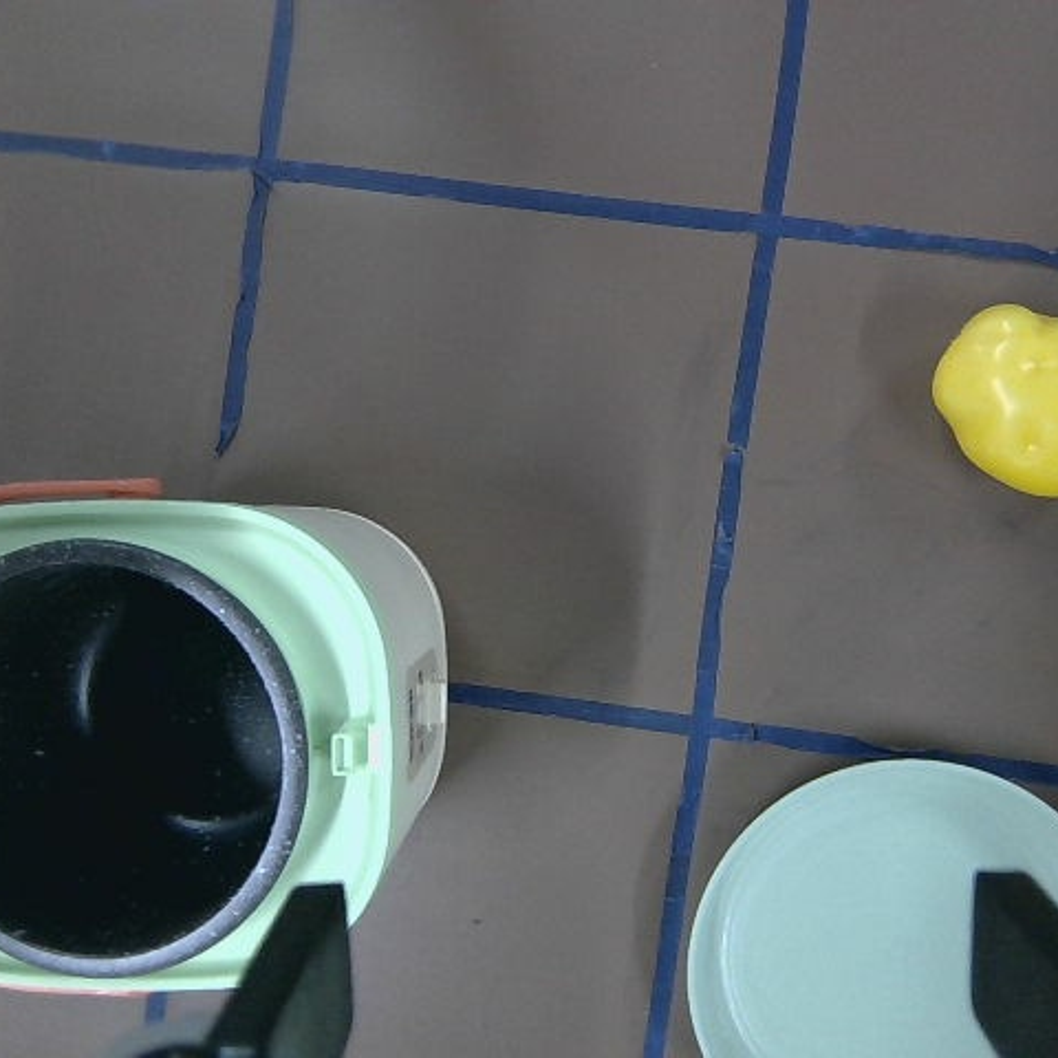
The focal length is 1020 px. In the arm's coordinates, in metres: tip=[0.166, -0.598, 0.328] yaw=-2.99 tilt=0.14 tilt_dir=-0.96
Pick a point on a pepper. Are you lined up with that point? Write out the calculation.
Pepper: at (1037, 406)
Spot straight below the gripper: (649, 670)
Offset right in the picture ≈ 0.166 m
Offset up in the picture ≈ 0.114 m
Picture right, in the arm's axes = (cos(yaw), sin(yaw)) = (cos(-2.99), sin(-2.99)) = (-0.989, -0.151)
Picture up, in the arm's axes = (-sin(yaw), cos(yaw)) = (0.151, -0.989)
Move = offset right × picture right + offset up × picture up = 0.166 × (-0.989, -0.151) + 0.114 × (0.151, -0.989) = (-0.147, -0.138) m
Goal = tip + move = (0.166, -0.598) + (-0.147, -0.138) = (0.019, -0.736) m
Length of the move = √((-0.147)² + (-0.138)²) = 0.202 m
Lined up (within 0.02 m)? 0.202 ≥ 0.02, so no
